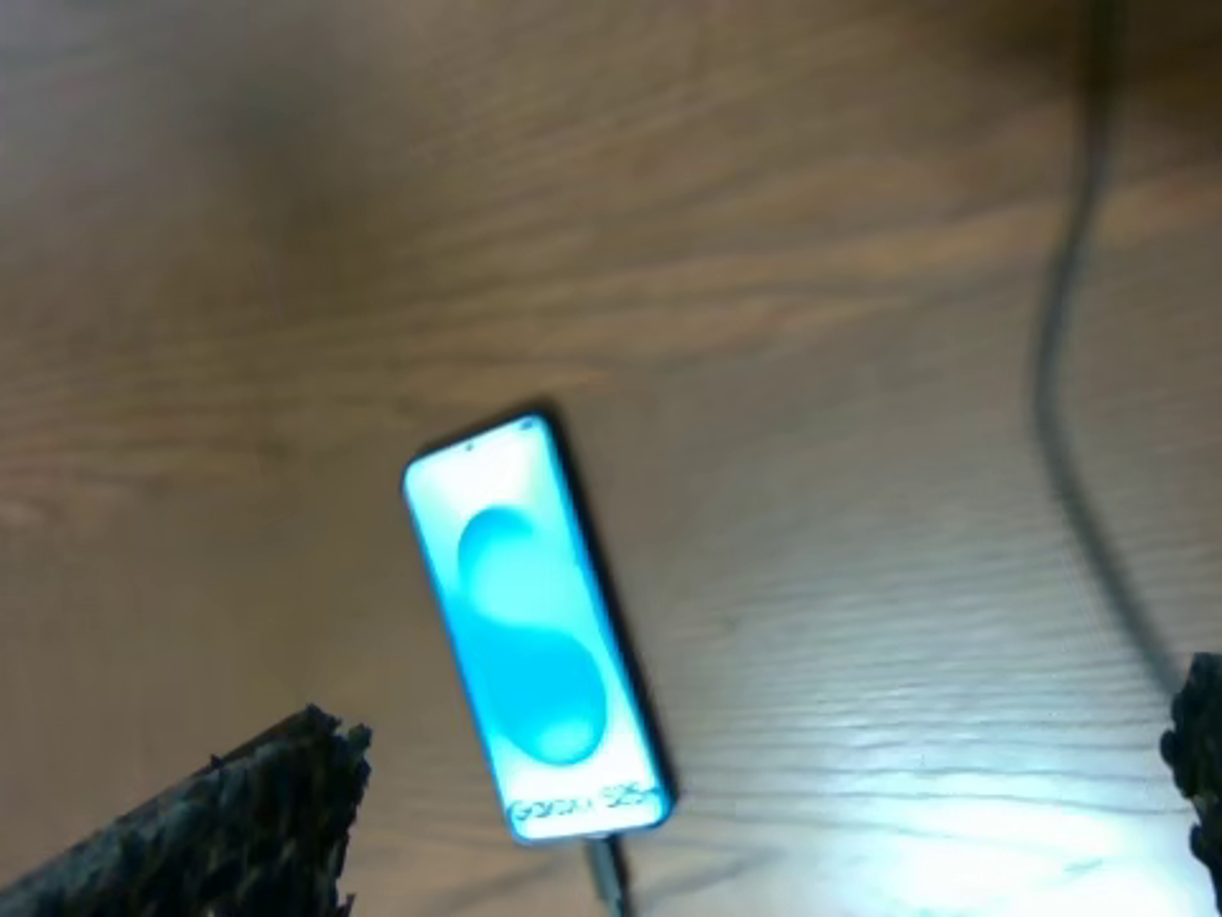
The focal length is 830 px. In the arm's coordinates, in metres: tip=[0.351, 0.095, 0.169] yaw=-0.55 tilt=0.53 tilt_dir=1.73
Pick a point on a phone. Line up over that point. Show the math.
Phone: at (563, 724)
Spot straight below the gripper: (933, 549)
Offset right in the image ~ -0.134 m
Offset up in the image ~ -0.073 m
Image right, in the arm's axes = (cos(yaw), sin(yaw)) = (cos(-0.55), sin(-0.55)) = (0.853, -0.523)
Image up, in the arm's axes = (-sin(yaw), cos(yaw)) = (0.523, 0.853)
Move = offset right * image right + offset up * image up = -0.134 * (0.853, -0.523) + (-0.073) * (0.523, 0.853) = (-0.152, 0.008) m
Target = tip + move = (0.351, 0.095) + (-0.152, 0.008) = (0.199, 0.103) m
Distance to move = sqrt((-0.152)**2 + 0.008**2) = 0.152 m
Lined up already (within 0.02 m)? 0.152 >= 0.02, so no
